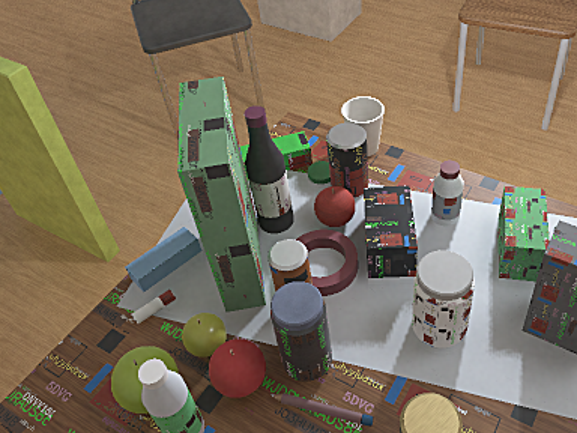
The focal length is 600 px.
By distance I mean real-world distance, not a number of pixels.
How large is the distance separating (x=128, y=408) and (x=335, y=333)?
11.37 inches

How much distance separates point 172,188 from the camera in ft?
8.05

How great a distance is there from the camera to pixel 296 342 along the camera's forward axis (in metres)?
0.74

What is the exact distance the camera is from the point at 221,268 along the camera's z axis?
2.746 ft

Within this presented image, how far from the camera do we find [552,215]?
957 millimetres

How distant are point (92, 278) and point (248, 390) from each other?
5.051 feet

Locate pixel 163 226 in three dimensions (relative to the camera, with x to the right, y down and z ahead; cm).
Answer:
(-46.9, 3.5, 231.9)

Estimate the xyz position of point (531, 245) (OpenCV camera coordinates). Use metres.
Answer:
(0.343, 0.042, 0.829)

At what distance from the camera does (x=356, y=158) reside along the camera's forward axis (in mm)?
968

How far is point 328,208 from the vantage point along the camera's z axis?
0.96 meters

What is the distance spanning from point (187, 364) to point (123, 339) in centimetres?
11.0

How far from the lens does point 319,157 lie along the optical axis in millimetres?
1121

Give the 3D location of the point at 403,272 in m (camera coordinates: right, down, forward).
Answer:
(0.175, 0.085, 0.907)

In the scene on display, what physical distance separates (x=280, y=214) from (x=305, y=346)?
28.0 cm

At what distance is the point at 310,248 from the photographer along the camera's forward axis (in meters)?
0.97

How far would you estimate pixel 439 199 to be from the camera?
3.060ft
